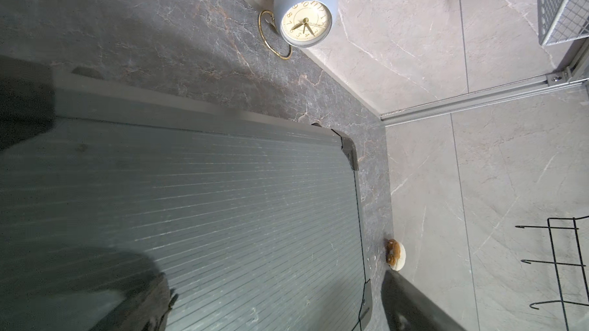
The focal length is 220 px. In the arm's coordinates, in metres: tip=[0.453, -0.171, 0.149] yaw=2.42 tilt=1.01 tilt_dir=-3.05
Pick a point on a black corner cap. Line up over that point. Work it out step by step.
Black corner cap: at (348, 148)
Going straight down, the gripper lands at: (224, 273)
Error right in the picture ≈ 0.165 m
Error up in the picture ≈ 0.099 m
Picture right, in the arm's axes = (cos(yaw), sin(yaw)) = (cos(2.42), sin(2.42)) = (-0.751, 0.661)
Picture up, in the arm's axes = (-sin(yaw), cos(yaw)) = (-0.661, -0.751)
Move = error right × picture right + error up × picture up = 0.165 × (-0.751, 0.661) + 0.099 × (-0.661, -0.751) = (-0.189, 0.035) m
Goal = tip + move = (0.453, -0.171) + (-0.189, 0.035) = (0.264, -0.136) m
Length of the move = √((-0.189)² + 0.035²) = 0.192 m
Already lined up (within 0.02 m)? 0.192 ≥ 0.02, so no
